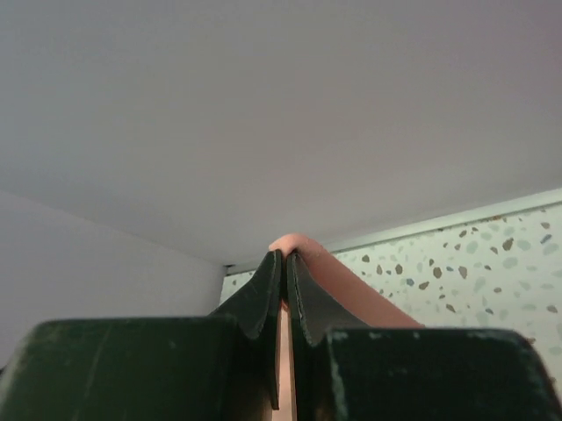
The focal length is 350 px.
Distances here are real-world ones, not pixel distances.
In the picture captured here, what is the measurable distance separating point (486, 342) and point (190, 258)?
103.2cm

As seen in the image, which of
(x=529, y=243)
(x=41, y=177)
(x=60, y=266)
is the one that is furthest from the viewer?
(x=60, y=266)

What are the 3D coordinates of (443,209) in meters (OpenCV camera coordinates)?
(0.258, -0.011, 0.569)

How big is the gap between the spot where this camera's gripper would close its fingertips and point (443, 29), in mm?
262

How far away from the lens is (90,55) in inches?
14.36

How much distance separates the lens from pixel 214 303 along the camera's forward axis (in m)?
1.03

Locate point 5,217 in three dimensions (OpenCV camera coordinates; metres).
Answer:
(-0.605, 0.004, 0.731)

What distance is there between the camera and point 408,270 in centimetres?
59.8

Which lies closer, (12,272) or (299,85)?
(299,85)

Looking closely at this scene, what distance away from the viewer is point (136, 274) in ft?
2.94

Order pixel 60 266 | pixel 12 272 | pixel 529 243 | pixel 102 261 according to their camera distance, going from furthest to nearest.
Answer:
pixel 102 261 > pixel 60 266 > pixel 12 272 > pixel 529 243

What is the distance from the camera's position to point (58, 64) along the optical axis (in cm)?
38.3

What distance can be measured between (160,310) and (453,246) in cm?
73.4

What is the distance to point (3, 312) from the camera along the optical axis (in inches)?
27.38

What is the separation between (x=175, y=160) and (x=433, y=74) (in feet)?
1.25

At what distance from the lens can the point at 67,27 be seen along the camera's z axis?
1.105 feet

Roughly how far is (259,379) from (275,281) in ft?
0.17

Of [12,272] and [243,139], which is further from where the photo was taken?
[12,272]

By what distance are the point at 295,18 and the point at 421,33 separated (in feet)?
0.36

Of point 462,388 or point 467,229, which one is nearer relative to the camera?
point 462,388

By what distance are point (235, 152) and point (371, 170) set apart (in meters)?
0.20

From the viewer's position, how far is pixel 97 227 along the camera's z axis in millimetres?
858

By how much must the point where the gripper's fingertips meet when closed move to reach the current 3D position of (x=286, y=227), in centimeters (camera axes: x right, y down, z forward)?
(-0.1, 0.7, 57.6)

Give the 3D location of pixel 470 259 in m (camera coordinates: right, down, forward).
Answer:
(0.281, 0.067, 0.529)

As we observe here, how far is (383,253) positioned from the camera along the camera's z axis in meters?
0.65

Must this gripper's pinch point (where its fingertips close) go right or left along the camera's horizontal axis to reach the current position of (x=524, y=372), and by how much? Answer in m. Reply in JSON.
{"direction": "right", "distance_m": 0.022}

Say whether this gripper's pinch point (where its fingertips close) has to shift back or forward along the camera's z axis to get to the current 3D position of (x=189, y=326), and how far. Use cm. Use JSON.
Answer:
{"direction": "back", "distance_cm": 11.6}
